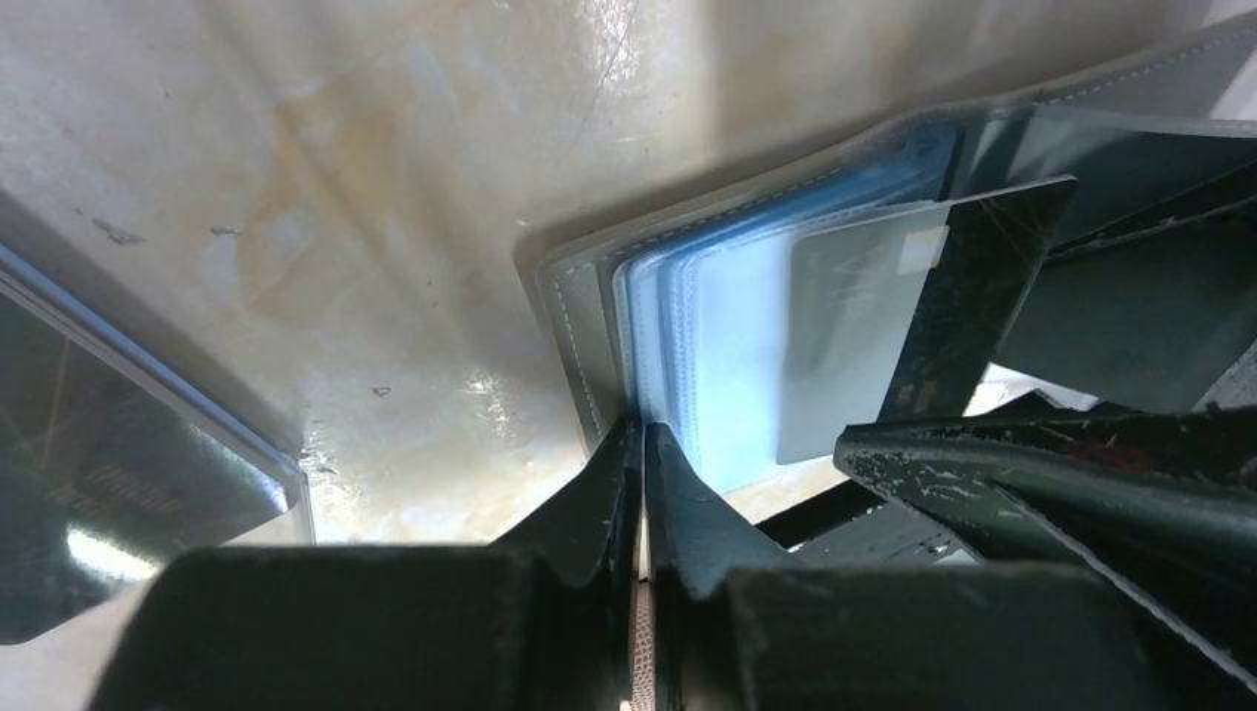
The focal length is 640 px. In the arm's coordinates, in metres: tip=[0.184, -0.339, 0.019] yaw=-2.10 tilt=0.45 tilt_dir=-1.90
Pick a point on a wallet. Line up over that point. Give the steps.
Wallet: at (709, 336)
Where the gripper would land: (628, 419)
Offset right in the image ≈ 0.015 m
Offset up in the image ≈ 0.030 m
Image right, in the arm's axes = (cos(yaw), sin(yaw)) = (cos(-2.10), sin(-2.10)) = (-0.505, -0.863)
Image up, in the arm's axes = (-sin(yaw), cos(yaw)) = (0.863, -0.505)
Move = offset right × image right + offset up × image up = 0.015 × (-0.505, -0.863) + 0.030 × (0.863, -0.505) = (0.018, -0.028) m
Target = tip + move = (0.184, -0.339) + (0.018, -0.028) = (0.202, -0.367) m
Distance to move = √(0.018² + (-0.028)²) = 0.033 m
Lined up to begin with (within 0.02 m)? 0.033 ≥ 0.02, so no
